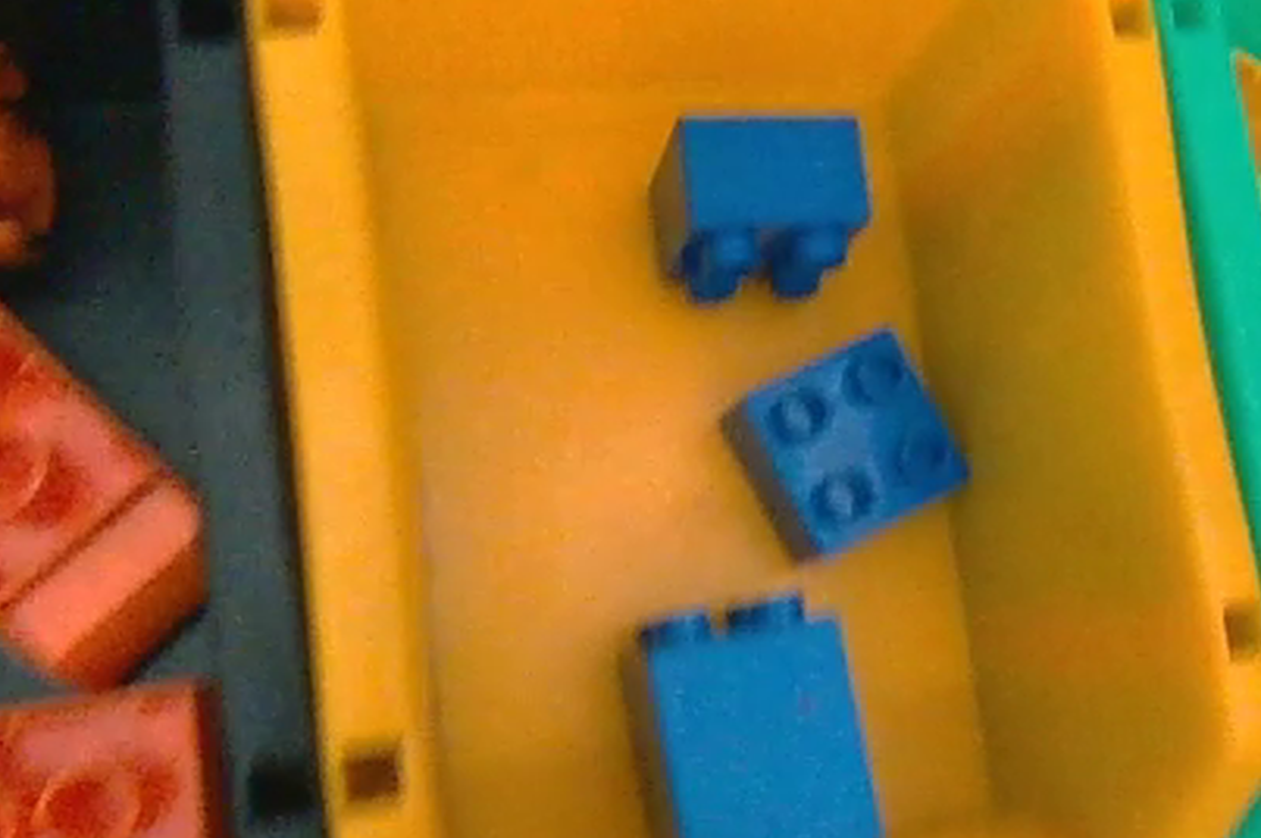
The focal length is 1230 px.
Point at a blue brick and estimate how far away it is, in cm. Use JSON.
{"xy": [846, 442], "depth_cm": 21.6}
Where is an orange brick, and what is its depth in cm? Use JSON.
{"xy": [54, 817], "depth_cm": 17.4}
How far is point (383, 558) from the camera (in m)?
0.136
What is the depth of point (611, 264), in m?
0.226
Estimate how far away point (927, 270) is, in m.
0.234
